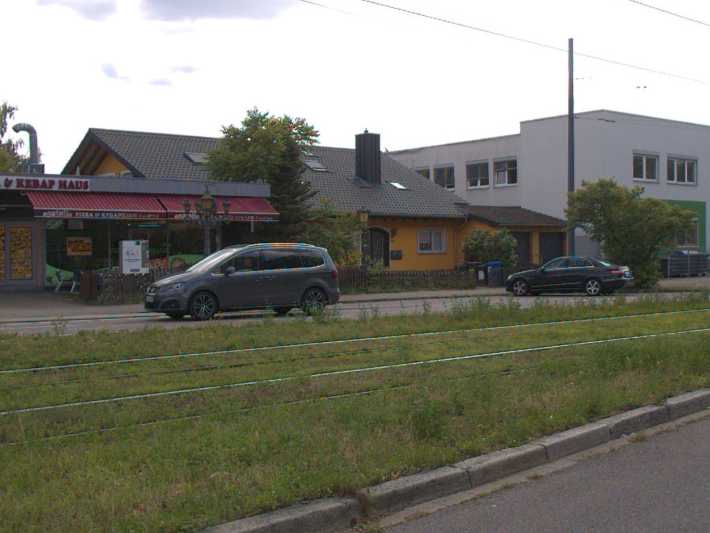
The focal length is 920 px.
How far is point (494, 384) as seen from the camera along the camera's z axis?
31.9ft

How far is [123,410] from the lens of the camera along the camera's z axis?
8781 millimetres

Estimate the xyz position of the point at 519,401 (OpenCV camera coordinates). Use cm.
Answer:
(149, 117, 830)

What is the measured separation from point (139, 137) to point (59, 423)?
1597 inches

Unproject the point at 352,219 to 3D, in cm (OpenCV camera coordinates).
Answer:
(-10, -178, 3683)

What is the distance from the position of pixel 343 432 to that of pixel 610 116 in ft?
163

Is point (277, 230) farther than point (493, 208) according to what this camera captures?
No

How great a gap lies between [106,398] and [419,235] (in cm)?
3930

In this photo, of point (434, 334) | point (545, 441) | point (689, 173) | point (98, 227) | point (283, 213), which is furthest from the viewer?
point (689, 173)

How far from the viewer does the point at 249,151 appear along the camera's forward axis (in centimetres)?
3697

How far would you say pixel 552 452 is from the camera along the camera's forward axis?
21.0ft

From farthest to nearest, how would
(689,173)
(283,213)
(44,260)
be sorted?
1. (689,173)
2. (283,213)
3. (44,260)

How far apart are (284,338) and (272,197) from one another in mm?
23186

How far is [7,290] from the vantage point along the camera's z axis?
32.7 metres

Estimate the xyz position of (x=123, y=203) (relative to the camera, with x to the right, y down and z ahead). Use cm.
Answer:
(-834, -217, 3326)

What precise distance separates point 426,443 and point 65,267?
3460 centimetres

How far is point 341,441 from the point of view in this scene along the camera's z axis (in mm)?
6435

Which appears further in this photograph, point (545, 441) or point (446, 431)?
point (446, 431)

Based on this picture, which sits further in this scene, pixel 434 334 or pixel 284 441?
pixel 434 334

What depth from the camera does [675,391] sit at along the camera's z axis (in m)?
8.51

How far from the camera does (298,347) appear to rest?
14.6 metres

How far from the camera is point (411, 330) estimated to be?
16933mm

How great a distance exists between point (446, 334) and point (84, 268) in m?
21.8
